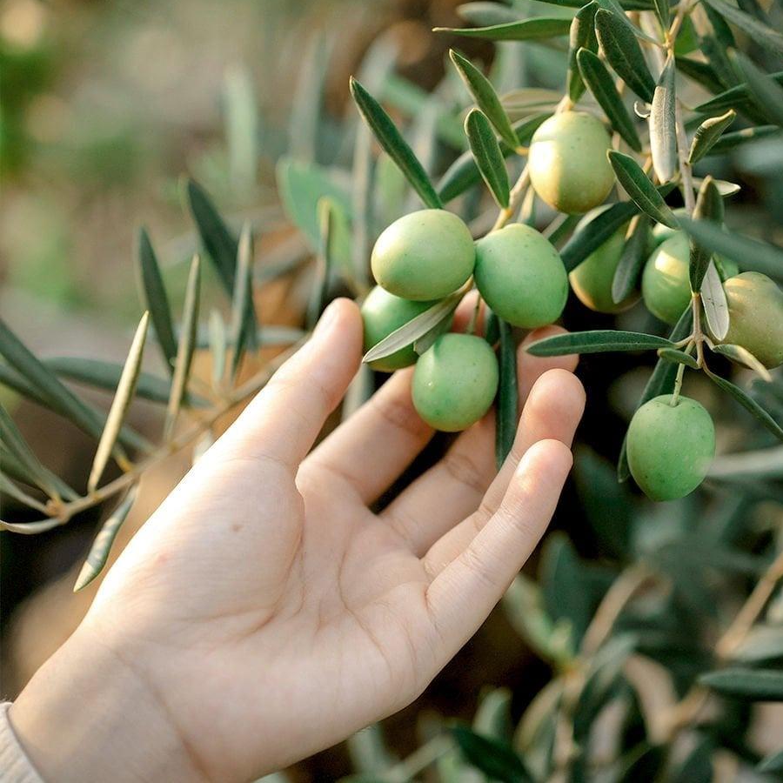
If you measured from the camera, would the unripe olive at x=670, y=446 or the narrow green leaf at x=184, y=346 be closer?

the unripe olive

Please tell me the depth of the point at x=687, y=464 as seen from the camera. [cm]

32.6cm

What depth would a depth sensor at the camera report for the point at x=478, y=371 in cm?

35.6cm

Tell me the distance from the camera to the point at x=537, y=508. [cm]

38.0cm

